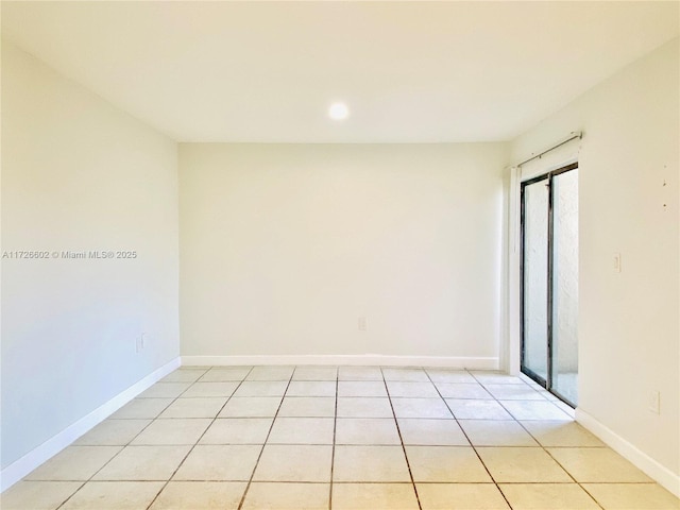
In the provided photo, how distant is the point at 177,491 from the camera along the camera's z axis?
1882 millimetres

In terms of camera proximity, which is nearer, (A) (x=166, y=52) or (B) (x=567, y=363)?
(A) (x=166, y=52)

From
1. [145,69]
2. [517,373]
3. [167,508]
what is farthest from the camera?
[517,373]

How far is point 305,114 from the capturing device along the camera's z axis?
2.93m

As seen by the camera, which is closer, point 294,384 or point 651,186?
point 651,186

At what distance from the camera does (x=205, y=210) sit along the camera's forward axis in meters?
3.85

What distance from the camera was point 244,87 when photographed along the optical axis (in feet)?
8.02

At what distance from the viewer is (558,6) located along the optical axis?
1.62 m

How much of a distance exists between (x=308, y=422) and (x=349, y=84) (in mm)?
2228

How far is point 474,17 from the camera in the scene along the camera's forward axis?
1.69 m

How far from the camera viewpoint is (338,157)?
3811mm

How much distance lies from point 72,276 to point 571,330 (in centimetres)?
357

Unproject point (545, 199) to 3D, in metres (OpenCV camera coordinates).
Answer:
(1.73, -0.47, 3.24)

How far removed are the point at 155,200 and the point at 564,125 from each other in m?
3.36

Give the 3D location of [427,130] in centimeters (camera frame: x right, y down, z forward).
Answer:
(76, -109, 335)

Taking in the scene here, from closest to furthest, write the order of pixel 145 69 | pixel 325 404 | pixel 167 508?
pixel 167 508 < pixel 145 69 < pixel 325 404

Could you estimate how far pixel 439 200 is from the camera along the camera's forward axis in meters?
3.80

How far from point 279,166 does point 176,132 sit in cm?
97

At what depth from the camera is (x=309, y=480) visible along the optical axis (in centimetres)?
197

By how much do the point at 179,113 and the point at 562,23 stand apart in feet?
8.33

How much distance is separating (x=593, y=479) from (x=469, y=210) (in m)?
2.42

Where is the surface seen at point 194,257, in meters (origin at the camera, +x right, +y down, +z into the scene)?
(-1.46, 0.03, 3.87)

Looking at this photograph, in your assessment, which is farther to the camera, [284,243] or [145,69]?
[284,243]
